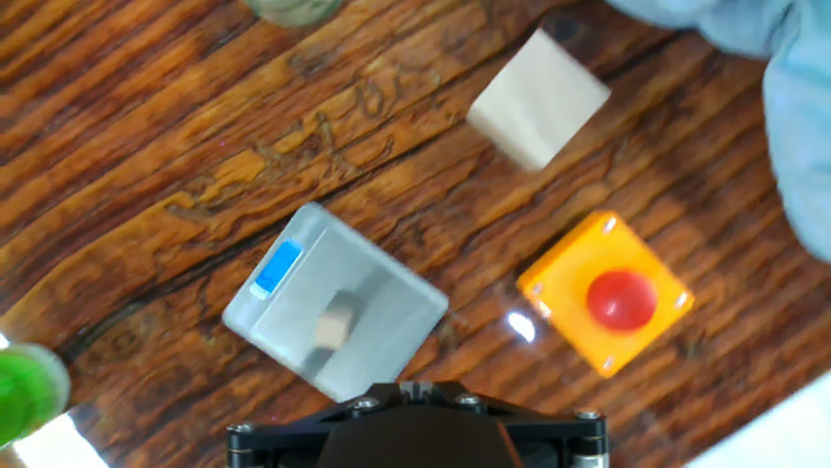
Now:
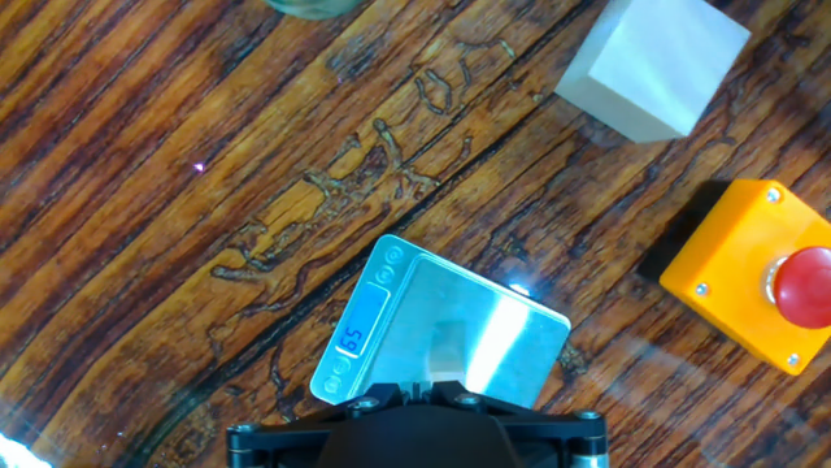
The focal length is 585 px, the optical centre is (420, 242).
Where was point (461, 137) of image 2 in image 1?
[385, 139]
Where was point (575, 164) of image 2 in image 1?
[475, 179]
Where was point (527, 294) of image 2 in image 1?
[418, 276]
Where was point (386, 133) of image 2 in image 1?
[325, 124]
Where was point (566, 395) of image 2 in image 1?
[437, 367]
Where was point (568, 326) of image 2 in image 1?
[445, 308]
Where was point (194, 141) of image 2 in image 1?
[171, 102]
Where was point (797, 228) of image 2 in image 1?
[625, 254]
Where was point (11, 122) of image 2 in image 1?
[36, 62]
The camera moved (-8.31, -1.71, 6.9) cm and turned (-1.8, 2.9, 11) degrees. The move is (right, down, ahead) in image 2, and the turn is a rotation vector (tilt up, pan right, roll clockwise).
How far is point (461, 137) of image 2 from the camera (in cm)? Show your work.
In image 1: (385, 139)
Lens distortion: small
Without the rotation = (385, 139) rotated by (1.8, -2.9, -11) degrees = (334, 131)
Parallax in x = 334 − 461 = -127 px
Pixels from centre = 334 − 420 = -86 px
Depth = (focal length × move right − pixels from centre × move ahead) ÷ parallax = (585 × (-8.31) − (-86) × 6.9) ÷ (-127) = (-4861.35 − (-593.4)) ÷ (-127) = -4267.95 ÷ (-127) = 33.6 cm
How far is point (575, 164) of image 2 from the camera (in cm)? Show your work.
In image 1: (475, 179)
Lens distortion: small
Without the rotation = (475, 179) rotated by (1.8, -2.9, -11) degrees = (431, 154)
Parallax in x = 431 − 575 = -144 px
Pixels from centre = 431 − 420 = 11 px
Depth = (focal length × move right − pixels from centre × move ahead) ÷ parallax = (585 × (-8.31) − 11 × 6.9) ÷ (-144) = (-4861.35 − 75.9) ÷ (-144) = -4937.25 ÷ (-144) = 34.3 cm
